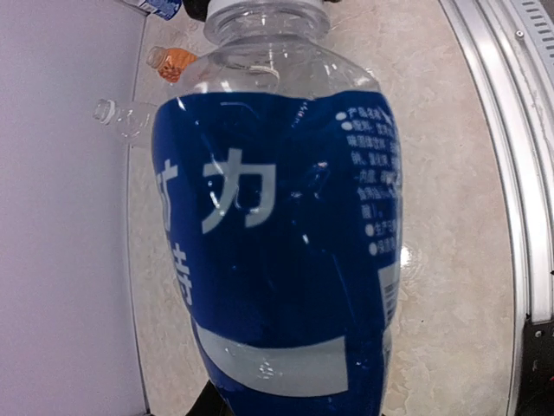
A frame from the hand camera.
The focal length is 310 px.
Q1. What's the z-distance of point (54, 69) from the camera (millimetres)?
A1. Approx. 553 millimetres.

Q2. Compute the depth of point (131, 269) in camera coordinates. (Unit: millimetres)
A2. Approx. 635 millimetres.

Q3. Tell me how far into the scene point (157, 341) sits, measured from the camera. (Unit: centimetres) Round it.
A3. Approx. 56 centimetres.

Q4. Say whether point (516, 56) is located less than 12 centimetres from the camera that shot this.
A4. No.

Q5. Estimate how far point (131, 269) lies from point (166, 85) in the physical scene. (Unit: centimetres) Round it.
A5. Approx. 42 centimetres.

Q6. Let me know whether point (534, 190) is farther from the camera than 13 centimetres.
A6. Yes.

